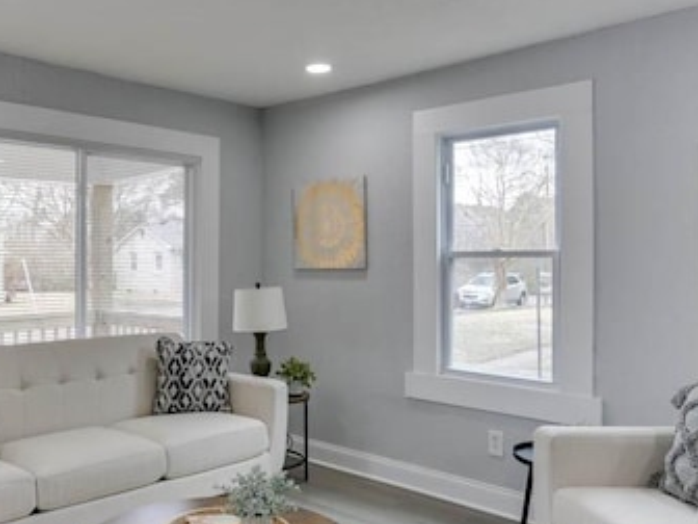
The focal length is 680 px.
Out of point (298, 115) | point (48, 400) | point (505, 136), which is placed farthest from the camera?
point (298, 115)

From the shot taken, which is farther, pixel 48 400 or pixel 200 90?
pixel 200 90

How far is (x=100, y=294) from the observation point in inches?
159

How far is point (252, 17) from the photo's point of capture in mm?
3106

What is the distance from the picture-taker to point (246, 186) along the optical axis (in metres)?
4.83

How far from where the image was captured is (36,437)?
3.05 m

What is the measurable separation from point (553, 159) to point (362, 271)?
1.29 metres

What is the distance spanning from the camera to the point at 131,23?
10.2ft

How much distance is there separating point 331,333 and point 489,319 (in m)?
1.07

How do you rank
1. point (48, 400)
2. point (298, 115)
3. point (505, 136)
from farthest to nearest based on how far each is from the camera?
point (298, 115), point (505, 136), point (48, 400)

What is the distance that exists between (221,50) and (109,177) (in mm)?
1120

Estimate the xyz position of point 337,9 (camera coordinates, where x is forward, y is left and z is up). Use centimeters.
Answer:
(306, 6, 111)

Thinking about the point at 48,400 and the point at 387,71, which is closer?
the point at 48,400

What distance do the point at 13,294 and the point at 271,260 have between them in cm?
187

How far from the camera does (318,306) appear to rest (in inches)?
182

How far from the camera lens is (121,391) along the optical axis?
355cm

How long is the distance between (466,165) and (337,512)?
207 centimetres

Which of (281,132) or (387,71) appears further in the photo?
(281,132)

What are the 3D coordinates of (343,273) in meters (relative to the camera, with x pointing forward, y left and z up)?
(4.50, 0.05, -0.08)

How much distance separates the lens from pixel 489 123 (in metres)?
3.86

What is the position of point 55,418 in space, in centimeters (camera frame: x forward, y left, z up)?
(322, 146, -78)

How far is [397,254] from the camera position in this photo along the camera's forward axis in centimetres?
425

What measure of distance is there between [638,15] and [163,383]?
2.93 meters
